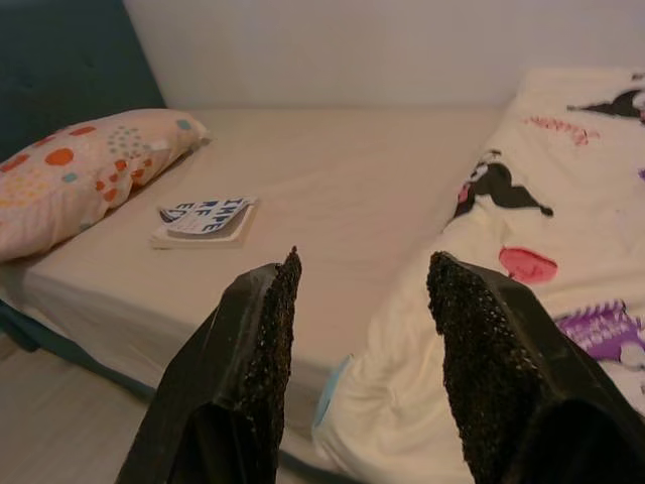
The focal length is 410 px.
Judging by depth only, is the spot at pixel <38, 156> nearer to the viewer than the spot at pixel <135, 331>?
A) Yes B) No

B) No

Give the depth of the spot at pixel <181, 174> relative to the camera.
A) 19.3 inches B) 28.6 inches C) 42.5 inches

C) 42.5 inches

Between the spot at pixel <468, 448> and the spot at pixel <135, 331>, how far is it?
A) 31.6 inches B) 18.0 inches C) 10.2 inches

A) 31.6 inches

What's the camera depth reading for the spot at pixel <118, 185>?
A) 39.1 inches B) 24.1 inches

A) 39.1 inches

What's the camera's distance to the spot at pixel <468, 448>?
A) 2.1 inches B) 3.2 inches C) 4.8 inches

B) 3.2 inches

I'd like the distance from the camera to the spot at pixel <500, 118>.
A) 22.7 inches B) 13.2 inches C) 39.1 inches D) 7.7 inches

C) 39.1 inches

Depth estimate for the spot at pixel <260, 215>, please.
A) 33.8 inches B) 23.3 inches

A) 33.8 inches

